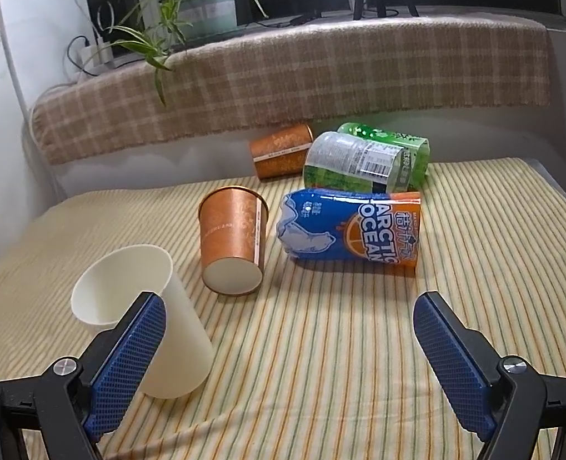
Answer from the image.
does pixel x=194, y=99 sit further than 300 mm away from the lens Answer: Yes.
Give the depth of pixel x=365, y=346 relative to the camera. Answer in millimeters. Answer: 235 mm.
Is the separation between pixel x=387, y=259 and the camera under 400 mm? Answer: Yes.
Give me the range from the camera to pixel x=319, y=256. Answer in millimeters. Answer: 297 mm.
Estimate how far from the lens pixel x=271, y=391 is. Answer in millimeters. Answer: 218 mm.
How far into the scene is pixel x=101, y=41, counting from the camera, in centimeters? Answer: 64.1 cm.
